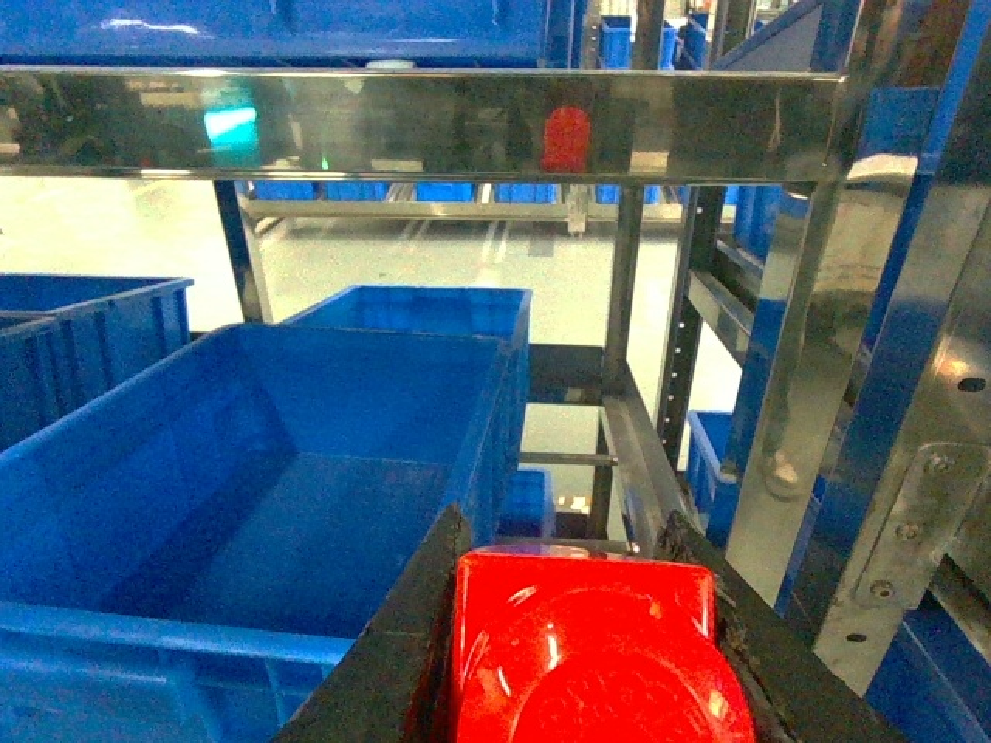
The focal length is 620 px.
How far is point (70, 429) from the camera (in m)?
0.462
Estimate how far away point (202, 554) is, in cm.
57.4
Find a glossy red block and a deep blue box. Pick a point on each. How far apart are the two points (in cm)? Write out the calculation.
Glossy red block: at (582, 646), depth ≈ 6.6 cm
Deep blue box: at (720, 511), depth ≈ 35.9 cm
Difference across the image ≈ 12.5 cm
Depth difference = 35.9 − 6.6 = 29.3 cm
Straight-line distance = √(difference across the image² + depth difference²) = √(12.5² + 29.3²) = 31.9 cm
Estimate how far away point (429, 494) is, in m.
0.676
